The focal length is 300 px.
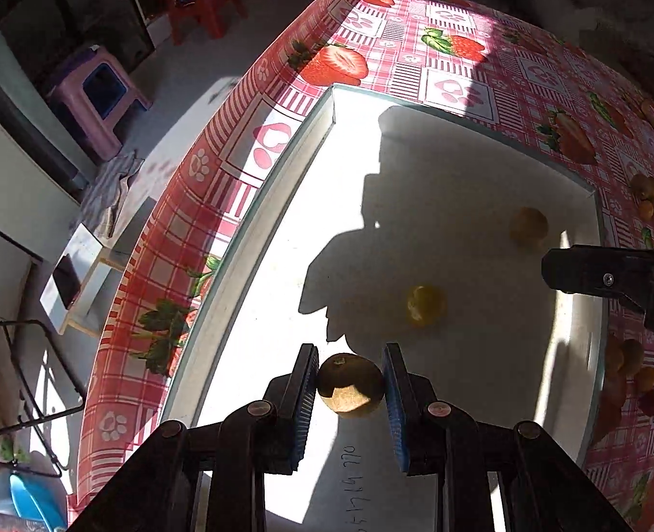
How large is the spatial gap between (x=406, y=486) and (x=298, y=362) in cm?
9.2

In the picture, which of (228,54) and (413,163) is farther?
(228,54)

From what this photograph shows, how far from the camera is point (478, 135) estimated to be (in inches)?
6.60

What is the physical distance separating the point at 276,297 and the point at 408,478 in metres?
0.120

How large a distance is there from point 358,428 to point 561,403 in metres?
0.126

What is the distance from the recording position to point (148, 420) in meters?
0.128

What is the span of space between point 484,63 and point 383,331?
328mm

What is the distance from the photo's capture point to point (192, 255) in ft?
0.519

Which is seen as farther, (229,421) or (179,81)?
(179,81)

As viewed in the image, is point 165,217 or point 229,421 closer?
point 229,421

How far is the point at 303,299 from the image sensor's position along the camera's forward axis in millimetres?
158

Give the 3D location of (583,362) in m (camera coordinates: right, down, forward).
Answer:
(0.149, 0.056, 0.119)

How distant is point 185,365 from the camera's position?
0.119 m

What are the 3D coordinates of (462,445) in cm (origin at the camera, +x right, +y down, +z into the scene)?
(3.4, 4.6, 6.0)

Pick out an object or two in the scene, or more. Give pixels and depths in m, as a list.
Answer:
- brownish round fruit [351, 384]: 0.105 m
- white tray [468, 178]: 0.184 m

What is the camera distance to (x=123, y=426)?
115mm

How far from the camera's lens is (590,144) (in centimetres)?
20.7

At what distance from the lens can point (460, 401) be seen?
0.439 ft
